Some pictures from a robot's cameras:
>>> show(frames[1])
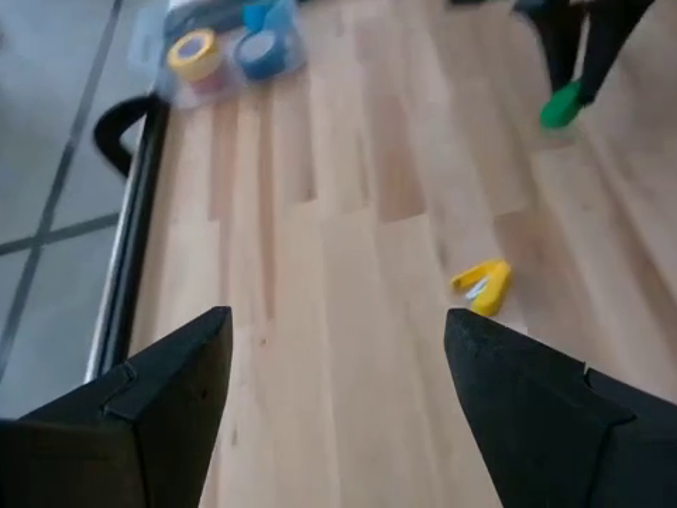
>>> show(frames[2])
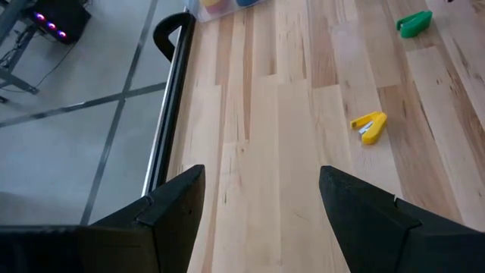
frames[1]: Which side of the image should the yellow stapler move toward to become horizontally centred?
left
